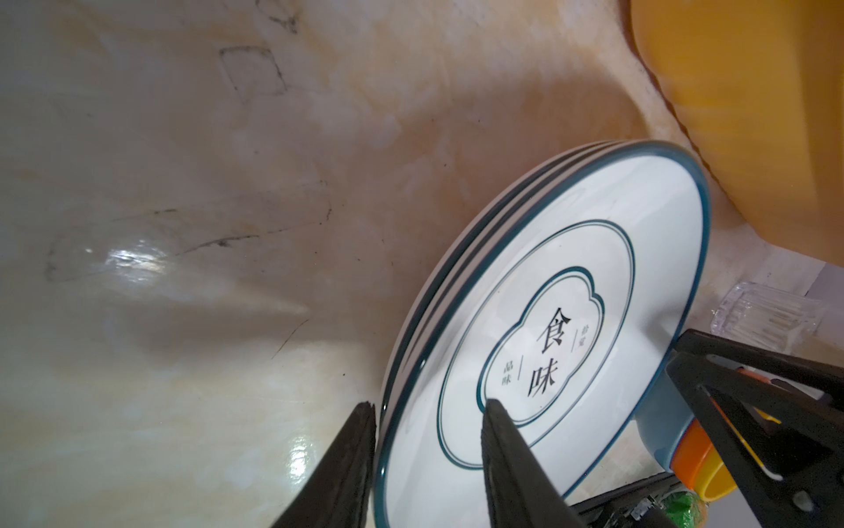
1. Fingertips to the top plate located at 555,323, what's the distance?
around 83 millimetres
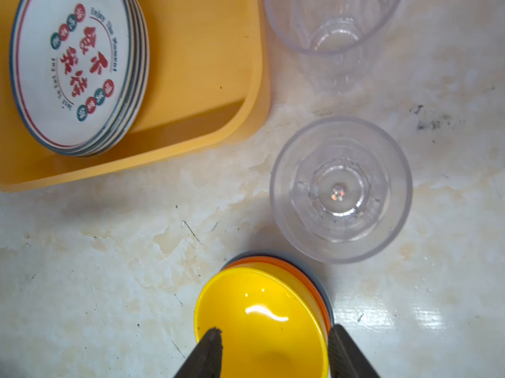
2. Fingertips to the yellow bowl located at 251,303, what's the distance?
around 106 millimetres
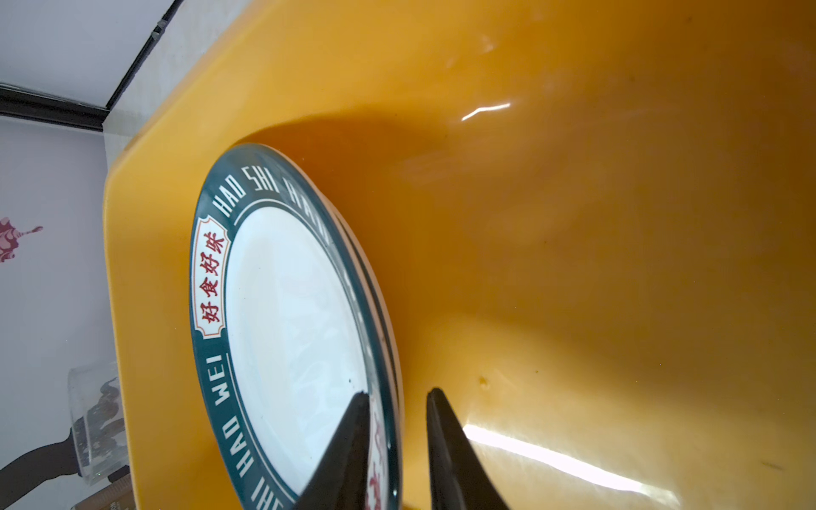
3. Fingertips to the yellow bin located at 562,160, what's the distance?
around 95 millimetres
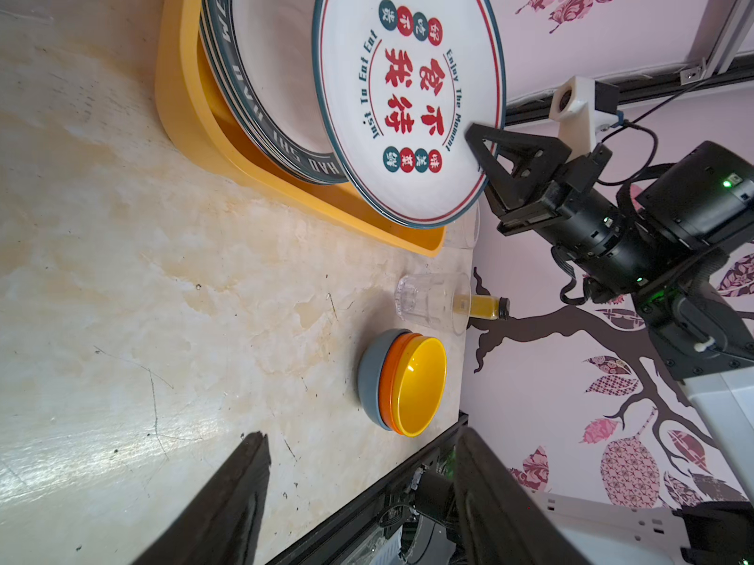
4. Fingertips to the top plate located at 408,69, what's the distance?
around 250 millimetres
